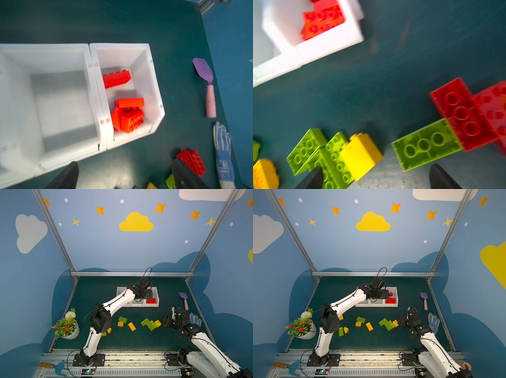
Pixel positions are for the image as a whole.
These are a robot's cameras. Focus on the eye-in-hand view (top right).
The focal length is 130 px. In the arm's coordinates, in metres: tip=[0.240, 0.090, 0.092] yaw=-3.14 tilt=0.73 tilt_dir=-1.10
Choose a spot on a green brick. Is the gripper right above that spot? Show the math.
Green brick: pixel (425, 145)
Where the gripper would land: (394, 149)
Gap right in the picture ≈ 0.040 m
Gap up in the picture ≈ 0.010 m
Picture right, in the arm's axes = (cos(yaw), sin(yaw)) = (cos(-3.14), sin(-3.14)) = (-1.000, -0.002)
Picture up, in the arm's axes = (-sin(yaw), cos(yaw)) = (0.002, -1.000)
Move = gap right · picture right + gap up · picture up = 0.040 · (-1.000, -0.002) + 0.010 · (0.002, -1.000) = (-0.040, -0.010) m
Goal = tip + move = (0.240, 0.090) + (-0.040, -0.010) = (0.200, 0.080) m
Distance to move = √((-0.040)² + (-0.010)²) = 0.041 m
Lined up (within 0.02 m)? 0.041 ≥ 0.02, so no
